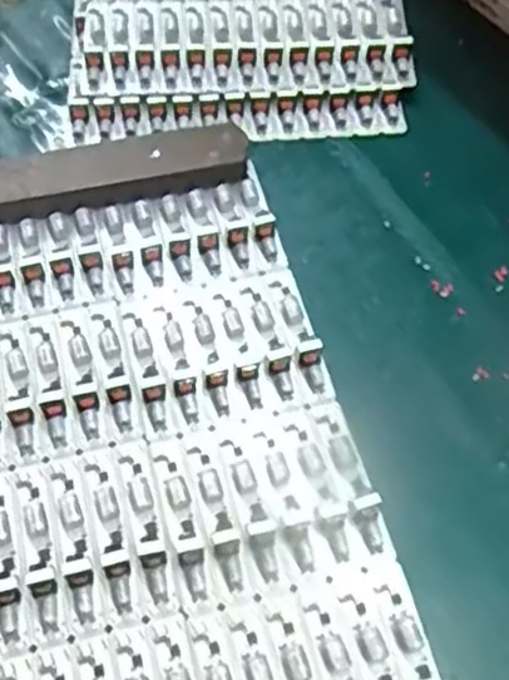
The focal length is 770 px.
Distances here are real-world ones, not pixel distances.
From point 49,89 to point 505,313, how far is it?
0.955 feet

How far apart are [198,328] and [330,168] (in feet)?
0.419

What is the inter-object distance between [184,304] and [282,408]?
73mm

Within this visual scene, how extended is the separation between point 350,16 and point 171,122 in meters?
0.132

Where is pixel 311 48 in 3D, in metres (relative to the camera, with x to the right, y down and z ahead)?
(0.033, -0.171, 0.450)

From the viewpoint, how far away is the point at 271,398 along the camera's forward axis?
1.176 ft

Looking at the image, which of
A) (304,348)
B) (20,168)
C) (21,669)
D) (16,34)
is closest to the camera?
(21,669)

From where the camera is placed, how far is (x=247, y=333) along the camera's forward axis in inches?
14.57

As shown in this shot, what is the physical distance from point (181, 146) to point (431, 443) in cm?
20.2

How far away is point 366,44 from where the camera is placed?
17.78 inches

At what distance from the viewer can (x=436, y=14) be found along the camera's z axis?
488 millimetres

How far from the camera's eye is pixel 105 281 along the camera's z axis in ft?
1.256

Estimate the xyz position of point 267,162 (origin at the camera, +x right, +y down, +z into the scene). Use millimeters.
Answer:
(7, -99, 429)

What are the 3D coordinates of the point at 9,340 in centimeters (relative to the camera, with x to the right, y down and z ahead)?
(-11.9, 0.0, 36.7)

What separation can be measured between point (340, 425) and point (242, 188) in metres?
0.139

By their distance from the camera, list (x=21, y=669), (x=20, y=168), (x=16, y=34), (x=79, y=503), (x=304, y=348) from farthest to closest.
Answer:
(x=16, y=34) → (x=20, y=168) → (x=304, y=348) → (x=79, y=503) → (x=21, y=669)

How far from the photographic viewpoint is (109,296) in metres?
0.381

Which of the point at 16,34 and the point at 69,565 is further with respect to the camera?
the point at 16,34

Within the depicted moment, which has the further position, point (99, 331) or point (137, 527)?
point (99, 331)

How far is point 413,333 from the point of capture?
0.384 metres

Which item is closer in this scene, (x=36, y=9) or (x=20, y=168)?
(x=20, y=168)

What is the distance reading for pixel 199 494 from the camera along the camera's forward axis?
0.333 meters

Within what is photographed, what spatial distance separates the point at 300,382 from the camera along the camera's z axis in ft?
1.186
